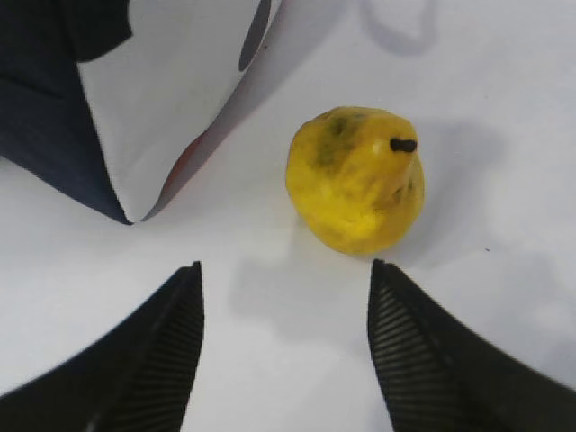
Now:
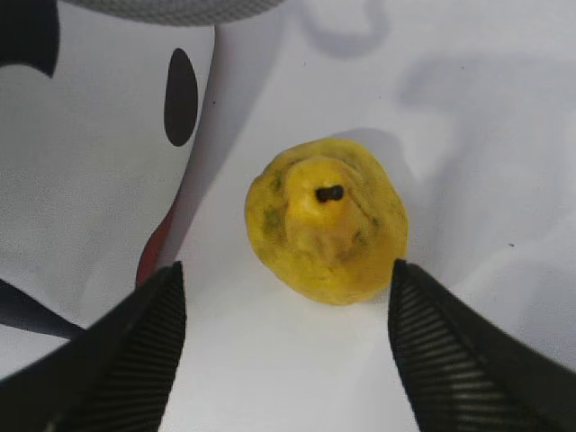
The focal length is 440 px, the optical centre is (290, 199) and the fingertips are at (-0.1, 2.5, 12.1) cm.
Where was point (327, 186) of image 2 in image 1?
[402, 139]
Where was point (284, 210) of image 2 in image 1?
[344, 150]
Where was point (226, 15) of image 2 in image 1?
out of view
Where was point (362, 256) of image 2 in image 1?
[391, 211]
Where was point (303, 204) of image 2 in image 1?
[375, 148]
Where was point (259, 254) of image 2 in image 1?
[291, 187]
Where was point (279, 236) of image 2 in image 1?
[327, 173]
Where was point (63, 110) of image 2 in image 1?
out of view
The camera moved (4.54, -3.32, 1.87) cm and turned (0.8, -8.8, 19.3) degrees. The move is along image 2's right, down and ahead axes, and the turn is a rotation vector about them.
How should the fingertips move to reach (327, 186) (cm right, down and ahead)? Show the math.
Match in image 1: (402, 139)
Lens distortion: small
Without the rotation = (402, 139) rotated by (-0.8, 8.8, -19.3) degrees = (449, 96)
Parallax in x = 449 − 327 = 122 px
Pixels from centre = 449 − 290 = 159 px
Depth = (focal length × move right − pixels from centre × move ahead) / parallax = (440 × 4.54 − 159 × 1.87) / 122 = (1997.6 − 297.33) / 122 = 1700.27 / 122 = 13.9 cm
Right of the camera = (x − centre x) × depth / focal length = (327 − 290) × 13.9 / 440 = 1.2 cm
Down from the camera = (y − centre y) × depth / focal length = (186 − 199) × 13.9 / 440 = -0.4 cm
Offset = (right, down, depth) − fingertips = (1.2, -0.4, 13.9) − (-0.1, 2.5, 12.1) = (1.3, -2.9, 1.8) cm
Between the fingers? no
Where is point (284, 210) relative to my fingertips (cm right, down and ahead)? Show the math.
Match in image 1: (344, 150)
Lens distortion: small
Without the rotation = (344, 150) rotated by (-0.8, 8.8, -19.3) degrees = (394, 128)
Parallax in x = 394 − 284 = 110 px
Pixels from centre = 394 − 290 = 104 px
Depth = (focal length × move right − pixels from centre × move ahead) / parallax = (440 × 4.54 − 104 × 1.87) / 110 = (1997.6 − 194.48) / 110 = 1803.12 / 110 = 16.4 cm
Right of the camera = (x − centre x) × depth / focal length = (284 − 290) × 16.4 / 440 = -0.2 cm
Down from the camera = (y − centre y) × depth / focal length = (210 − 199) × 16.4 / 440 = 0.4 cm
Offset = (right, down, depth) − fingertips = (-0.2, 0.4, 16.4) − (-0.1, 2.5, 12.1) = (-0.1, -2.1, 4.3) cm
Between the fingers? no
